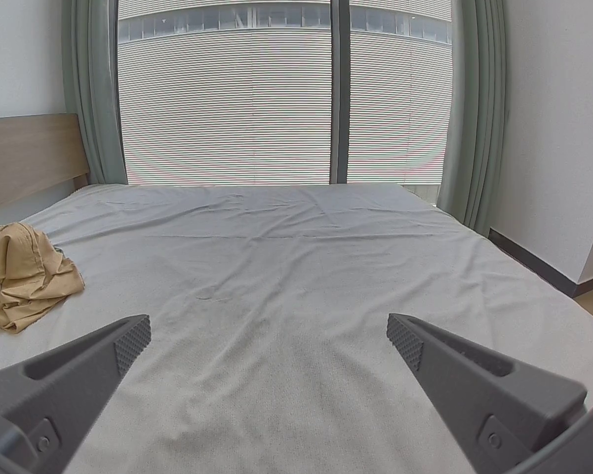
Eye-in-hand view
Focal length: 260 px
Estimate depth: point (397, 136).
Point (397, 136) sits about 146.0 cm away.

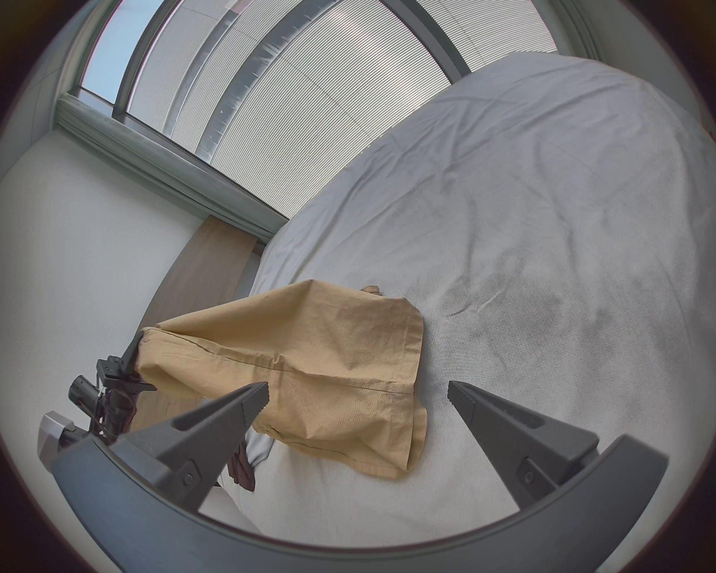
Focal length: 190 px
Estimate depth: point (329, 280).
Point (329, 280) sits about 47.1 cm away.

